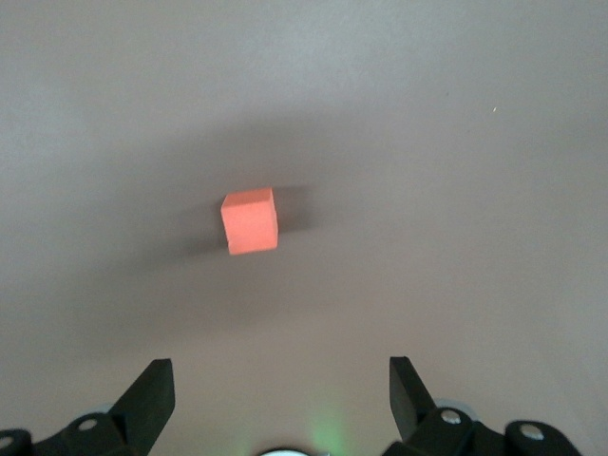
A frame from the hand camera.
Can the camera see the orange block right now? (yes/no) Answer: yes
What distance separates point (501,239) from the camera? (Unit: mm) Answer: approx. 527 millimetres
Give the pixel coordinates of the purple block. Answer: not in the image
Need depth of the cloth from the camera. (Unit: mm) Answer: not visible
